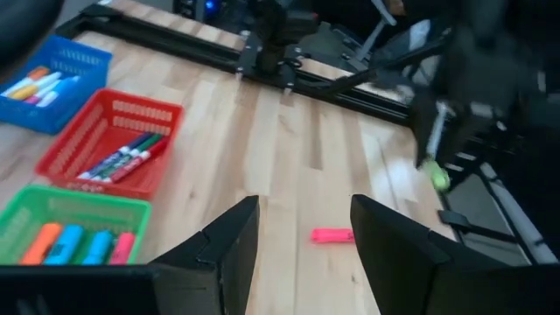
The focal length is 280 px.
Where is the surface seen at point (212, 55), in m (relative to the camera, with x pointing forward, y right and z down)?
(0.599, -0.148, -0.222)

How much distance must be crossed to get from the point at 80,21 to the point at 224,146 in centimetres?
39.2

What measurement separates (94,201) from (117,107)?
16.6 cm

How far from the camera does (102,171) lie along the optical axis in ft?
1.116

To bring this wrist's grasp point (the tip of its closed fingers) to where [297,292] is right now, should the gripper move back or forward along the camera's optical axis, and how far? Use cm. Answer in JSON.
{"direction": "forward", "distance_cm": 21.5}

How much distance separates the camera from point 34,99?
0.379m

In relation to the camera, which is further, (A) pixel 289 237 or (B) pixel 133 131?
(B) pixel 133 131

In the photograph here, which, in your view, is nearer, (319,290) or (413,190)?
(319,290)

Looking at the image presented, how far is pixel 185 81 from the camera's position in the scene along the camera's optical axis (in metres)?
0.532

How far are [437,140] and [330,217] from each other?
0.176 metres

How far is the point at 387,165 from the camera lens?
54.1cm

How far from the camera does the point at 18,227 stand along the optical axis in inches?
9.90

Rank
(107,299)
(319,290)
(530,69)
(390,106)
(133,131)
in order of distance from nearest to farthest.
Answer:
(107,299) → (530,69) → (319,290) → (133,131) → (390,106)

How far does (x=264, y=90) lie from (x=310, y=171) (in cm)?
22.2

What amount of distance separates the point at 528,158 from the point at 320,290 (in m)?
2.458

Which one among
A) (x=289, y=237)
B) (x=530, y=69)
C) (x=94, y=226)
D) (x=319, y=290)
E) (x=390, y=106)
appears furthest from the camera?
(x=390, y=106)

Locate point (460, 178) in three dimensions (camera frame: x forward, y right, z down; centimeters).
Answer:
(75.2, 47.8, 5.0)

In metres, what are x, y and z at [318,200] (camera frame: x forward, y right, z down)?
(0.430, 0.056, 0.061)

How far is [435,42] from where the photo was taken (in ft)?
1.752

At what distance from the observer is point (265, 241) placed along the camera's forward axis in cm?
35.8

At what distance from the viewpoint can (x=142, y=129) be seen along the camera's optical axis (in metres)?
0.408

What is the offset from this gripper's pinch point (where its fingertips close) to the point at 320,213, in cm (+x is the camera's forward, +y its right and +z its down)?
(30.4, 4.7, 5.9)

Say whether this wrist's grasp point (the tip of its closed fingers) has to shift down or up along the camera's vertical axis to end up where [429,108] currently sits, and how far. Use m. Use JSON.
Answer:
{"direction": "up", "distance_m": 0.074}

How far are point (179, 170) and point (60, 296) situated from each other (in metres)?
0.373

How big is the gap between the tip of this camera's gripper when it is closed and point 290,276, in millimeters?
255

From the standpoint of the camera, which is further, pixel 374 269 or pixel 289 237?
pixel 289 237

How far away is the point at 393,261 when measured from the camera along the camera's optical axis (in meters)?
0.075
